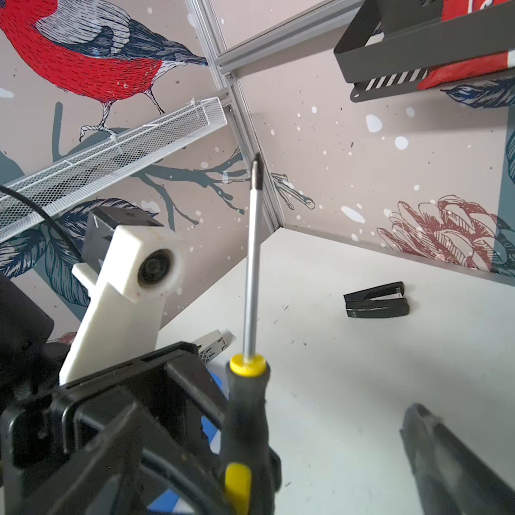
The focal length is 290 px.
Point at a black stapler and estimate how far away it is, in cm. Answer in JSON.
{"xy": [377, 299], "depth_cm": 48.9}
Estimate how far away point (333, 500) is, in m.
0.324
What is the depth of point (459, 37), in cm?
25.0
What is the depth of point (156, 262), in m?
0.144
